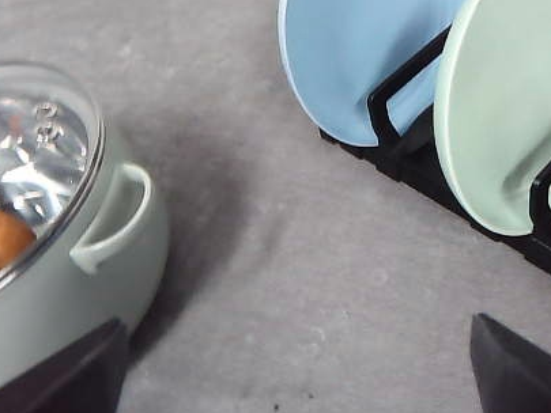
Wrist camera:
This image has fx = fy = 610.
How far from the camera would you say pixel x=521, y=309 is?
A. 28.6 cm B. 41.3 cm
B
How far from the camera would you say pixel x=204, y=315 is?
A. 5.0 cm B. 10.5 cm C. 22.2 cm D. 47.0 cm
D
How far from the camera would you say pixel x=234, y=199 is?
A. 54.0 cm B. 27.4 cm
A
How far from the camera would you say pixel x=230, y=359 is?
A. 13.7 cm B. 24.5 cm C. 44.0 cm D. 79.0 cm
C
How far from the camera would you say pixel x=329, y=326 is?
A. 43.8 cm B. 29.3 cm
A
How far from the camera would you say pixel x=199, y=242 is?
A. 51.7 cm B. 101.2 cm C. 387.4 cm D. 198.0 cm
A
